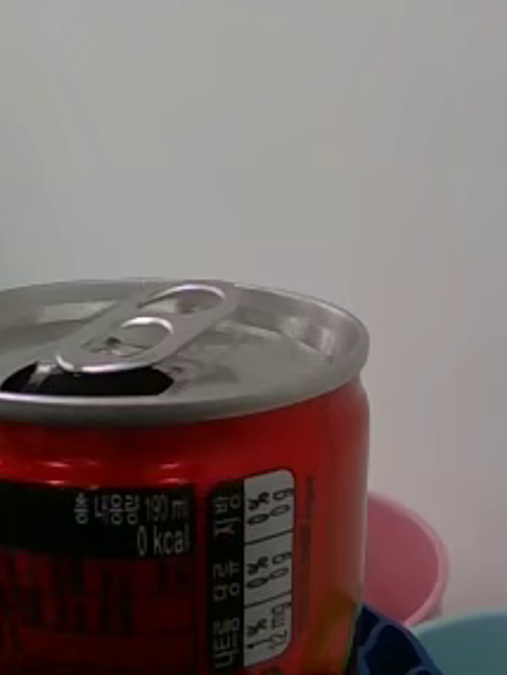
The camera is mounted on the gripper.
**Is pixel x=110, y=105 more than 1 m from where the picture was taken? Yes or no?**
no

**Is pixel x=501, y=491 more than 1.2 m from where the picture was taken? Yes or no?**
no

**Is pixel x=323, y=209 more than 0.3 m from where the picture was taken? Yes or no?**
yes

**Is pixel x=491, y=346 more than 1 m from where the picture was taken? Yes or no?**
no

